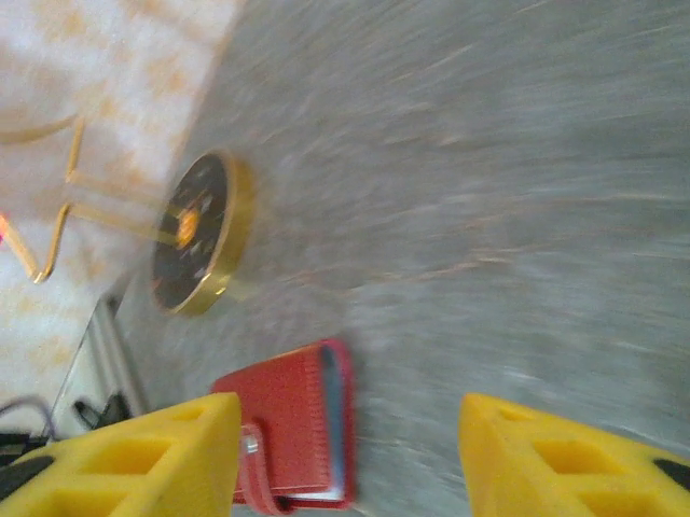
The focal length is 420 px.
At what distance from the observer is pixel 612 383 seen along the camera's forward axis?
5.39 inches

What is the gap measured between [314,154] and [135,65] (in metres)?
0.386

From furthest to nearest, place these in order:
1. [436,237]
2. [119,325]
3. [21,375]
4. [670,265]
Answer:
1. [21,375]
2. [119,325]
3. [436,237]
4. [670,265]

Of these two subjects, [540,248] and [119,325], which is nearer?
[540,248]

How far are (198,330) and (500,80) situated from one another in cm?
29.4

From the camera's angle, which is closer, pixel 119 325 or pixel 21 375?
pixel 119 325

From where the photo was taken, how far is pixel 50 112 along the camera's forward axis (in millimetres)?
505

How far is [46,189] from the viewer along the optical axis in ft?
1.736

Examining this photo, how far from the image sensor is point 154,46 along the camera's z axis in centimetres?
54.4

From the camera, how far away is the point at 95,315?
59.8cm

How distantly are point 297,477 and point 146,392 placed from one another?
0.882 feet

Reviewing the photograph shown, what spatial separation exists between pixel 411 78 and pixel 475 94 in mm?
53

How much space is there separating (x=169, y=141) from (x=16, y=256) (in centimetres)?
24.4

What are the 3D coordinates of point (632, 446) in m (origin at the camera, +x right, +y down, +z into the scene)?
(0.046, 0.031, 0.068)

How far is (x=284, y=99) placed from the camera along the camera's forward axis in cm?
36.1

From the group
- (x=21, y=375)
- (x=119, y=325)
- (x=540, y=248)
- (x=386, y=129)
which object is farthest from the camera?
(x=21, y=375)

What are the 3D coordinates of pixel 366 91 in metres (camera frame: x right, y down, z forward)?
(0.011, -0.109, 0.278)

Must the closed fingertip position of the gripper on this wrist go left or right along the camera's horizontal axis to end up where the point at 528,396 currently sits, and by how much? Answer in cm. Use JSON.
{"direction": "right", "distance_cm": 6.6}

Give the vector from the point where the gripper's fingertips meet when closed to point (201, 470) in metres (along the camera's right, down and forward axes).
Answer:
(-0.025, 0.001, -0.024)

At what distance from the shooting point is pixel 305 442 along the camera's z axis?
19.8 centimetres

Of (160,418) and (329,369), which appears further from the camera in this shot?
(329,369)

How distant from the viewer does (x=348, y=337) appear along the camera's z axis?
22.9cm

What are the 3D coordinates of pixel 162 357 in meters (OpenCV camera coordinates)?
(-0.178, 0.097, 0.398)

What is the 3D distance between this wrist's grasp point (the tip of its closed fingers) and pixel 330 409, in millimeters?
112

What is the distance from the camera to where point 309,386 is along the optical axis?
0.665 feet

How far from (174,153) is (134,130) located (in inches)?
2.30

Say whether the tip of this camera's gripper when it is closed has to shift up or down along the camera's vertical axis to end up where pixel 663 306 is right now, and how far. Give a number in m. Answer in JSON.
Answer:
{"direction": "up", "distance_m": 0.019}
